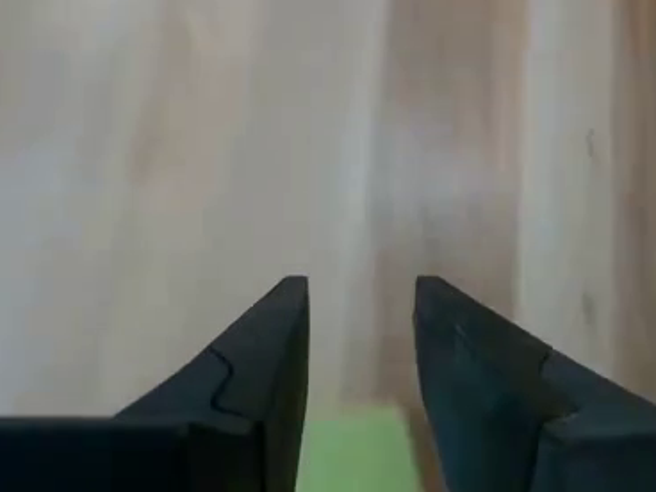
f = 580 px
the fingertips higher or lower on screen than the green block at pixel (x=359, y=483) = Higher.
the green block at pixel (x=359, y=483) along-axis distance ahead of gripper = 0.4 inches.
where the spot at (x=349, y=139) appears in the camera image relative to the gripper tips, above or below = Above.
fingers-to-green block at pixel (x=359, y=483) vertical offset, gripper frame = 2.2 inches down.
